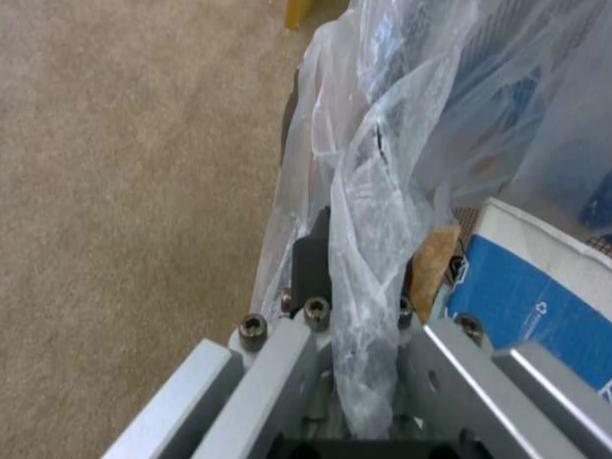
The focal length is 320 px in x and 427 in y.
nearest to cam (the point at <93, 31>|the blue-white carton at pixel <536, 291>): blue-white carton at pixel <536, 291>
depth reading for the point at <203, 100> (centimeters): 55.5
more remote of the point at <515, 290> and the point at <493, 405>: point at <515, 290>
